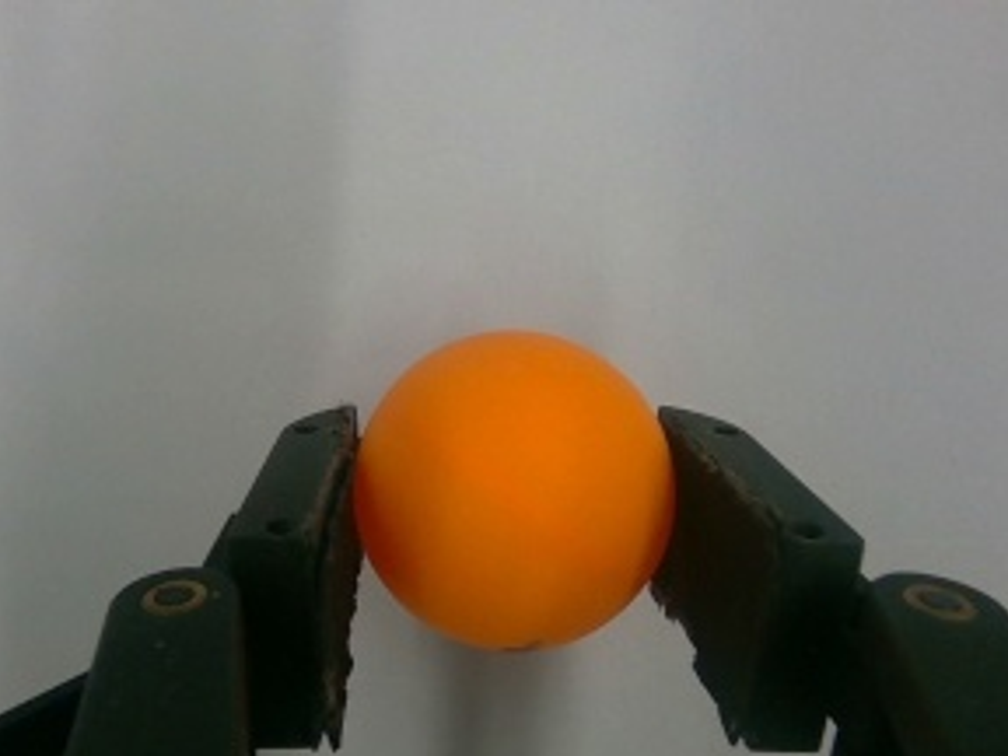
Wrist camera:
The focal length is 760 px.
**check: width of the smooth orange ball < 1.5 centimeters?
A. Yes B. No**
B

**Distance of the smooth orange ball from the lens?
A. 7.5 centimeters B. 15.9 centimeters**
A

